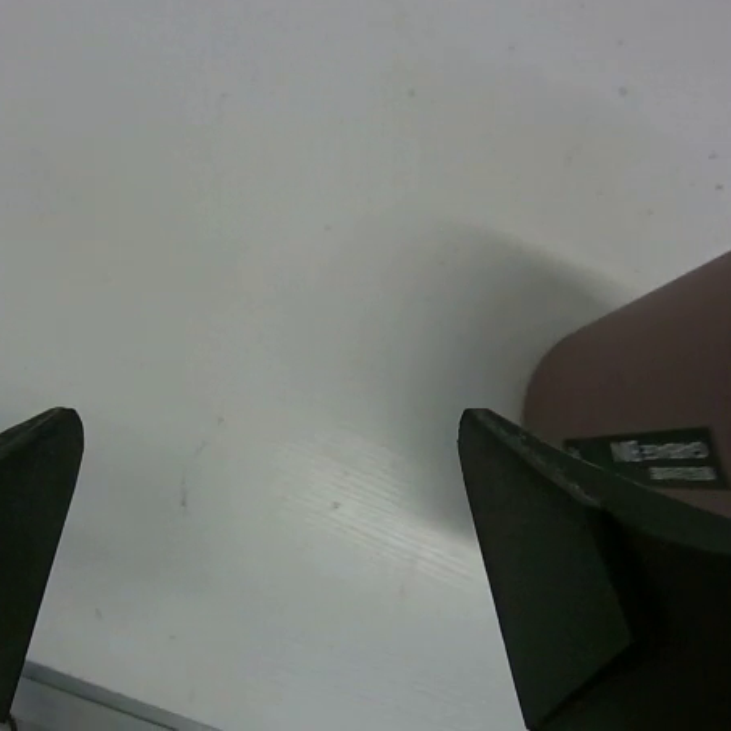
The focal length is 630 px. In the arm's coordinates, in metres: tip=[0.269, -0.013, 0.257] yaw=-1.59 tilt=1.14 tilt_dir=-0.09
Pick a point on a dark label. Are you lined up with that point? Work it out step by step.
Dark label: pixel (667, 457)
Spot straight below the gripper: (222, 478)
Gap right in the picture ~ 0.199 m
Gap up in the picture ~ 0.003 m
Picture right, in the arm's axes = (cos(yaw), sin(yaw)) = (cos(-1.59), sin(-1.59)) = (-0.019, -1.000)
Picture up, in the arm's axes = (-sin(yaw), cos(yaw)) = (1.000, -0.019)
Move = gap right * picture right + gap up * picture up = 0.199 * (-0.019, -1.000) + 0.003 * (1.000, -0.019) = (-0.001, -0.199) m
Target = tip + move = (0.269, -0.013) + (-0.001, -0.199) = (0.268, -0.212) m
Length of the move = sqrt((-0.001)**2 + (-0.199)**2) = 0.199 m
Lined up (within 0.02 m)? 0.199 >= 0.02, so no
